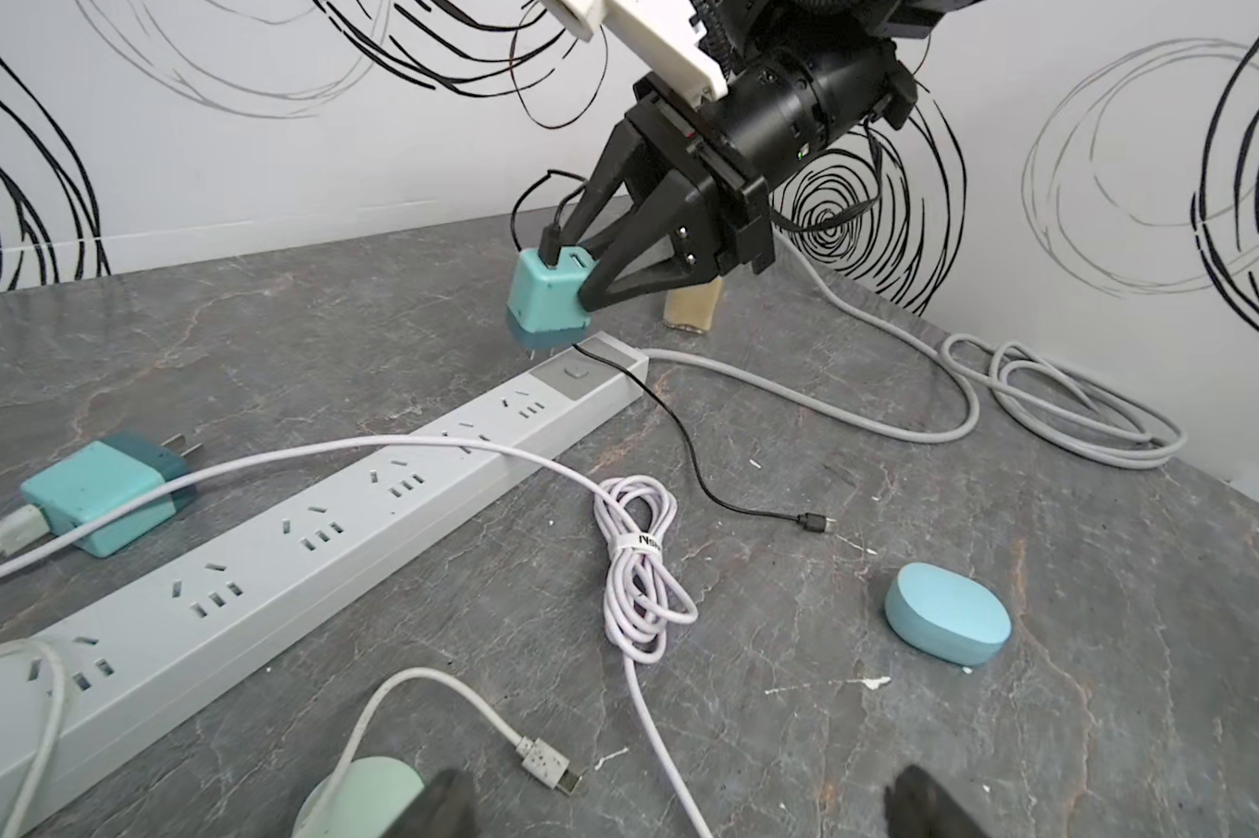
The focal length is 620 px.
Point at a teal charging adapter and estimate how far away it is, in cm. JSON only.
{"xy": [549, 320], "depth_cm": 32.9}
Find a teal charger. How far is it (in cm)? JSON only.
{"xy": [944, 613], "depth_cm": 31.3}
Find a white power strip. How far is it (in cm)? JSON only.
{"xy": [192, 628], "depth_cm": 22.5}
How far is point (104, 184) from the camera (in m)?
0.434
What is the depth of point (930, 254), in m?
0.676
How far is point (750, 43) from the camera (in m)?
0.327
